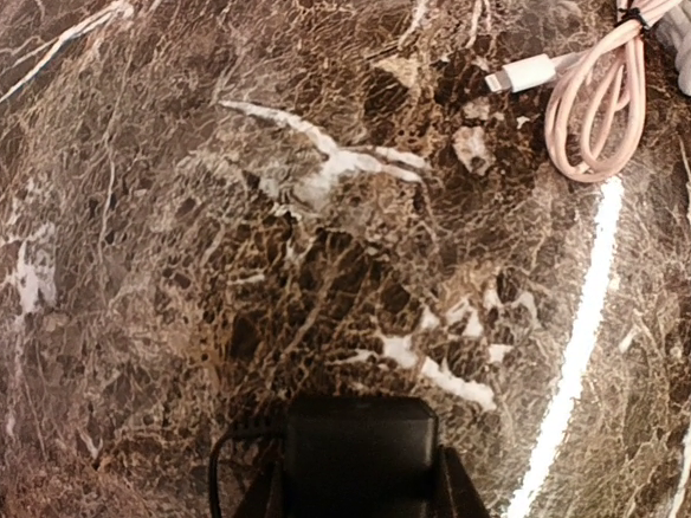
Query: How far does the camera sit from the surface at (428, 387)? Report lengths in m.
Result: About 0.110 m
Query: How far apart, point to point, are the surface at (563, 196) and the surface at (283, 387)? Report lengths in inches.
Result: About 4.2 in
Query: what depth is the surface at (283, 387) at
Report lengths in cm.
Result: About 11.0 cm
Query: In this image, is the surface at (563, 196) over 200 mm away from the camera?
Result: No
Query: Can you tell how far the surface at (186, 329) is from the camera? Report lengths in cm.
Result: About 11.3 cm
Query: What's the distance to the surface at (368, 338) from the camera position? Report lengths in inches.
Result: About 4.4 in
